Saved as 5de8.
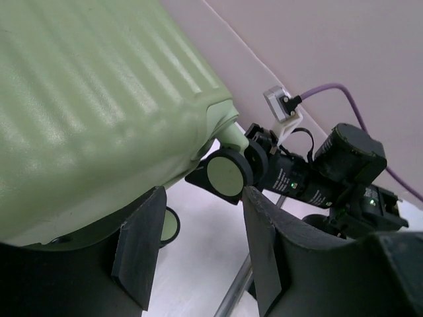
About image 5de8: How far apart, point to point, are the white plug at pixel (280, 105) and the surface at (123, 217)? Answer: approximately 26.9 cm
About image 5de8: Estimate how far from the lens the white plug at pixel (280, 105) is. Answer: approximately 32.0 cm
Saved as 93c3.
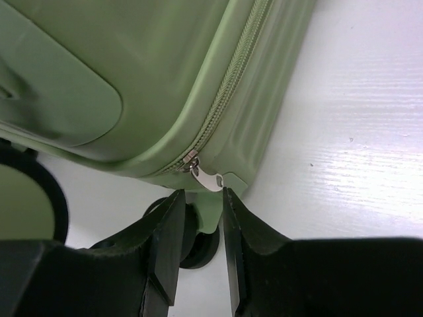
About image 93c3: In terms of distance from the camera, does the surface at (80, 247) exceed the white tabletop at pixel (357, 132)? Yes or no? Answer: yes
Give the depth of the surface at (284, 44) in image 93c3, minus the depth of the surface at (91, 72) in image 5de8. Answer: 5.2 cm
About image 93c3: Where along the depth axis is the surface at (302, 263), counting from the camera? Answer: approximately 3.2 cm
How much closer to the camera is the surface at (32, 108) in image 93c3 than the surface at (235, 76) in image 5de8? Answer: 60.6 cm
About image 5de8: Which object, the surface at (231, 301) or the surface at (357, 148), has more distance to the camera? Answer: the surface at (231, 301)
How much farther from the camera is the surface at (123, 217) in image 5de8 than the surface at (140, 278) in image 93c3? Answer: 3.2 cm
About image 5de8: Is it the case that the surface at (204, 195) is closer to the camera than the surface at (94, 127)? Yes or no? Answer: no
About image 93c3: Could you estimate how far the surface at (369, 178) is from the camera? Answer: approximately 19.9 cm
